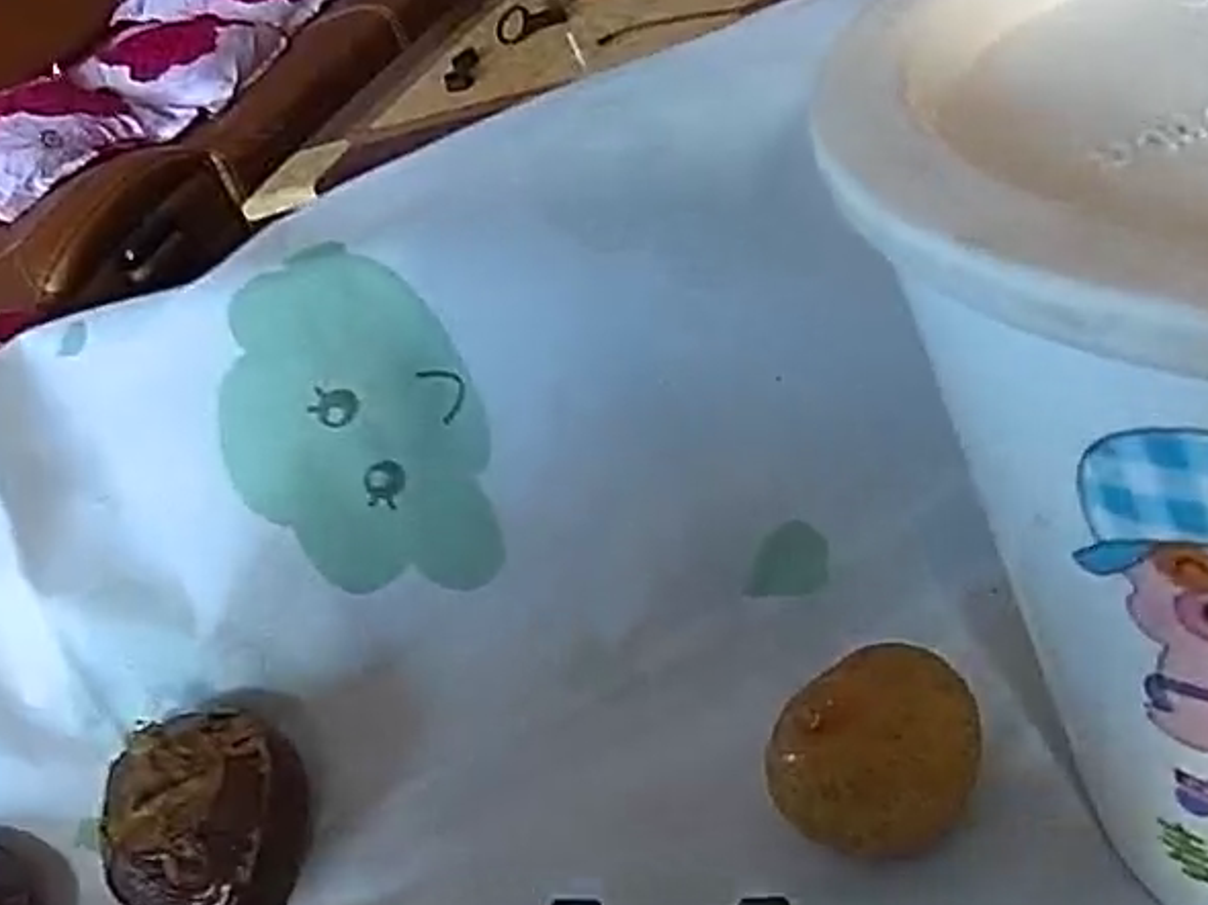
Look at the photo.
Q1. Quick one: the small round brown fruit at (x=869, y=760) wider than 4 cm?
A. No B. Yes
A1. A. No

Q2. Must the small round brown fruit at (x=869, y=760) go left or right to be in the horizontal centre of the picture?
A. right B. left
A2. B. left

